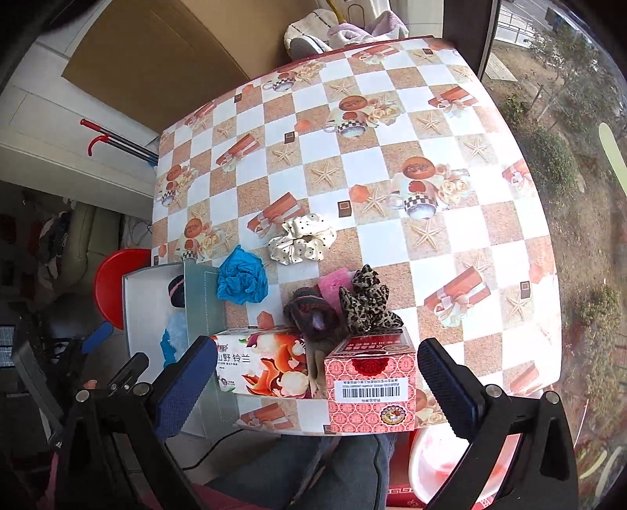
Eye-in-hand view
Which one's further back, pixel (320, 308) or pixel (129, 204)?
pixel (129, 204)

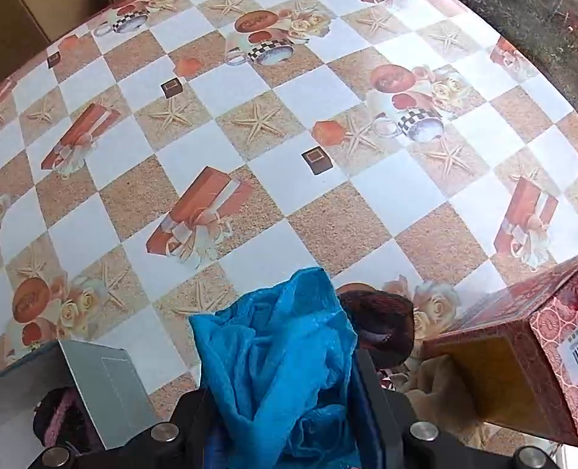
Which one's further back, pixel (74, 305) or pixel (24, 391)?
pixel (74, 305)

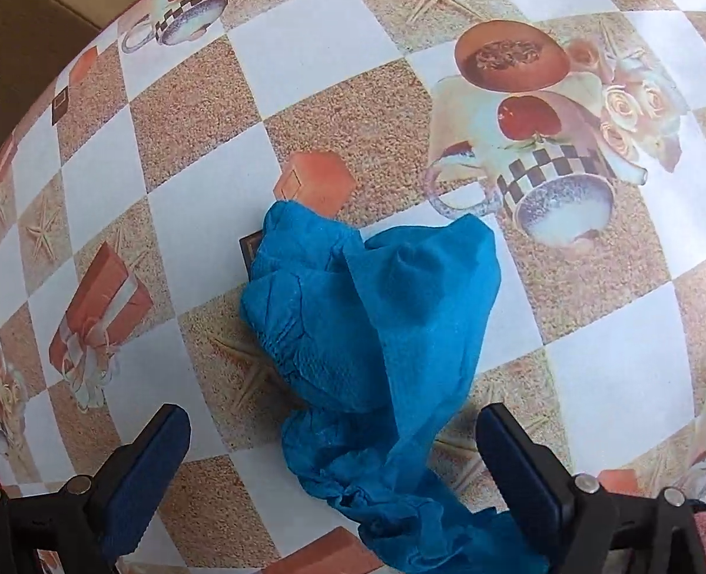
Which one's further back, pixel (353, 118) or pixel (476, 337)?
pixel (353, 118)

